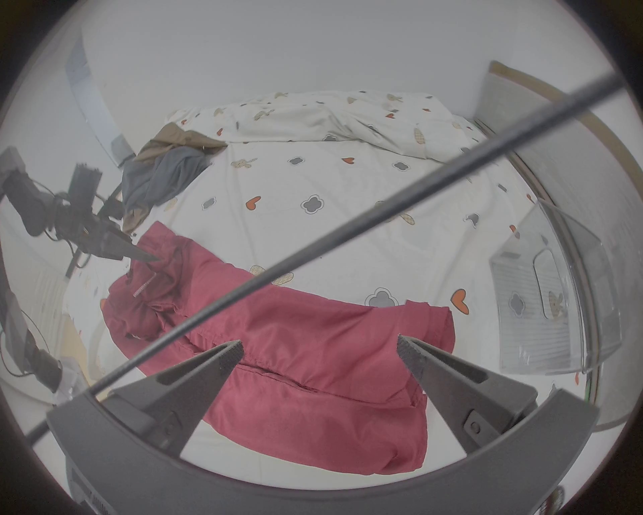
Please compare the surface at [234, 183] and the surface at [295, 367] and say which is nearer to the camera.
The surface at [295, 367].

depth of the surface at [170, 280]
Roughly 25.8cm.

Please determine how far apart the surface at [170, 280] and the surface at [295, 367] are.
Roughly 27.2cm.

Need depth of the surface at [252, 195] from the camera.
Roughly 38.2cm.

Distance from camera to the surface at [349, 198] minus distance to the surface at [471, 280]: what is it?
Roughly 11.1cm.

